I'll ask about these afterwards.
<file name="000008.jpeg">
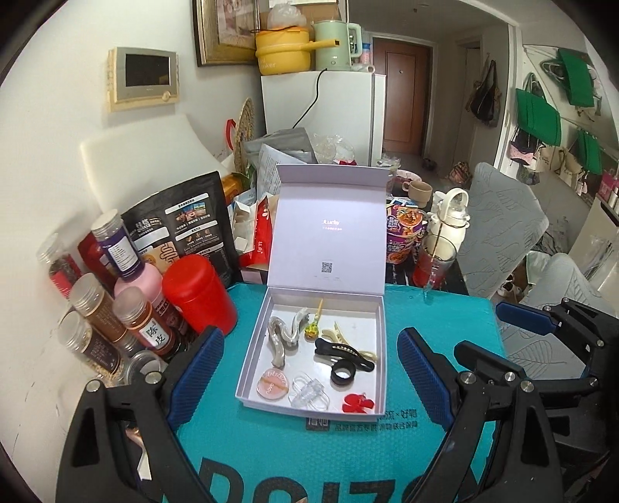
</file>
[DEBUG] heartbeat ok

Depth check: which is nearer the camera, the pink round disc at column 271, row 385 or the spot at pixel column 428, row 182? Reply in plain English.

The pink round disc at column 271, row 385, it seems.

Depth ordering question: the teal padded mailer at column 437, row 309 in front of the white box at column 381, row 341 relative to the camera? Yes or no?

No

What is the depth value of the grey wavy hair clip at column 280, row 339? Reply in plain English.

It's roughly 42.9 centimetres from the lens.

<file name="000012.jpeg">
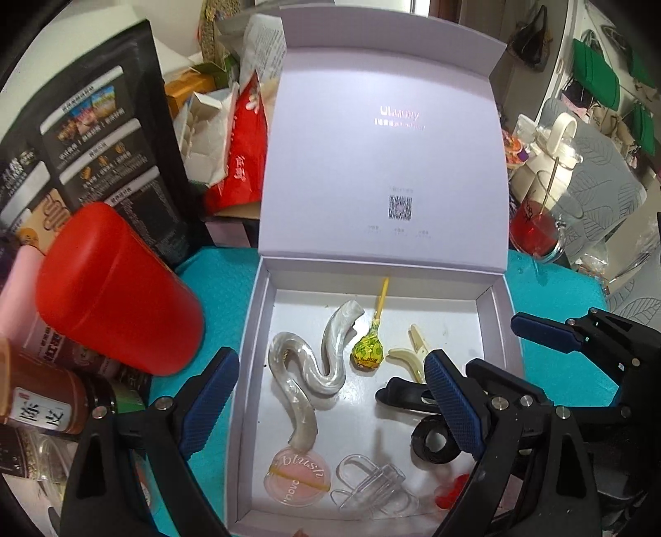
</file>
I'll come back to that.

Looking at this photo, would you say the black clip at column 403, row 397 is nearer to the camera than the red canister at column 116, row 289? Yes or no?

No

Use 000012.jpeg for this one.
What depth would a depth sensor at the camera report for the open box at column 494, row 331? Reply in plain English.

Approximately 20.5 centimetres.

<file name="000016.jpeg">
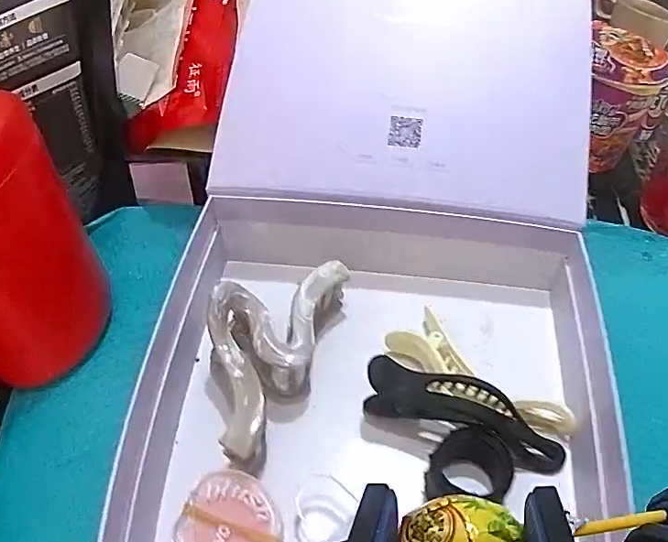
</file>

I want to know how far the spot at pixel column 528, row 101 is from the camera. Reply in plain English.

32.1 centimetres, roughly.

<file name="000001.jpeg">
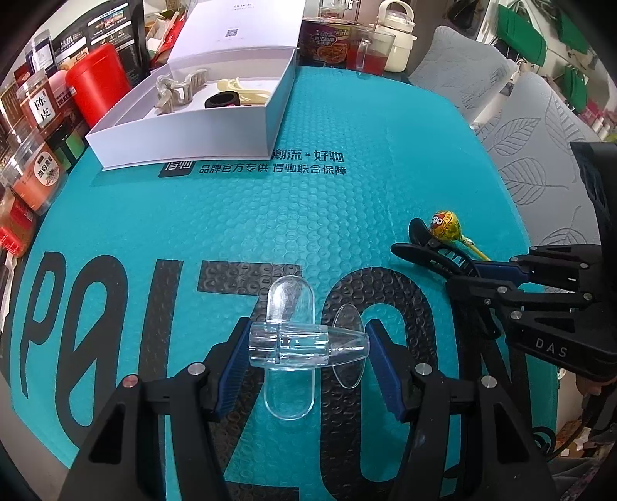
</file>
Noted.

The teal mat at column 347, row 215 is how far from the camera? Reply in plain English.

About 18.3 centimetres from the camera.

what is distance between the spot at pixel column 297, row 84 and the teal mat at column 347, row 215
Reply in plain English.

Approximately 26.3 centimetres.

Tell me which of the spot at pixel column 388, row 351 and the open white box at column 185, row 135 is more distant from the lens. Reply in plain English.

The open white box at column 185, row 135 is further.

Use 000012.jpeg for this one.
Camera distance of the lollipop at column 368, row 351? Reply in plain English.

I'd estimate 19.7 centimetres.

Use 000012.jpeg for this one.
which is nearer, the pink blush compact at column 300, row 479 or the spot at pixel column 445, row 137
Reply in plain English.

It looks like the pink blush compact at column 300, row 479 is nearer.

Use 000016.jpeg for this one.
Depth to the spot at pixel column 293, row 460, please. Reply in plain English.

27.7 centimetres.

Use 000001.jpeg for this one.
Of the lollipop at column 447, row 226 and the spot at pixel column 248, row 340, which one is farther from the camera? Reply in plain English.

It would be the lollipop at column 447, row 226.

